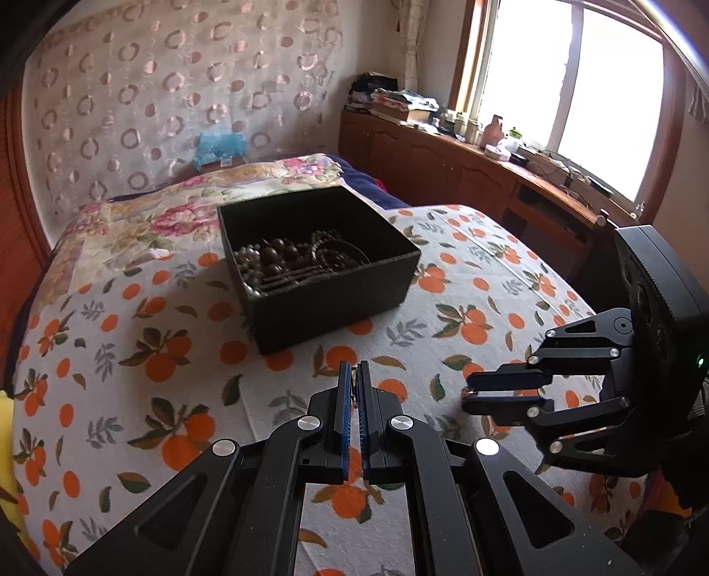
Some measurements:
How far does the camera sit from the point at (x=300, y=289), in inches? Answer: Somewhere near 6.0 inches.
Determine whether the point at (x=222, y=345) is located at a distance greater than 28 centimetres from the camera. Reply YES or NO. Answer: NO
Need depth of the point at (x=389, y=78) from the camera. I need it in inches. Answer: Roughly 61.6 inches from the viewpoint.
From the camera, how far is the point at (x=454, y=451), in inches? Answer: 2.8 inches or so.
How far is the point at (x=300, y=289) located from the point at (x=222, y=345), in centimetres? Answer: My estimate is 8.0 centimetres.
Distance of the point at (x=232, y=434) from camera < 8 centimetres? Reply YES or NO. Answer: NO
